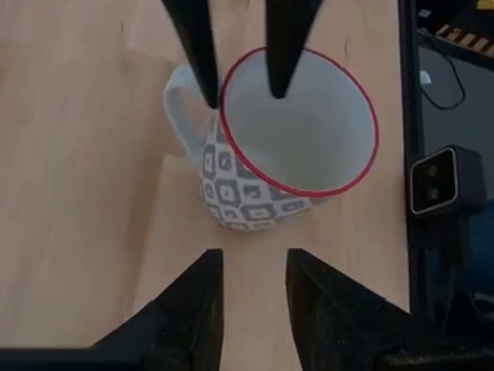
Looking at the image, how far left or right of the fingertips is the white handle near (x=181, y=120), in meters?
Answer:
Estimate: 0.035m to the left.
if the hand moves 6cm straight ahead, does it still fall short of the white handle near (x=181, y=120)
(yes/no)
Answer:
yes
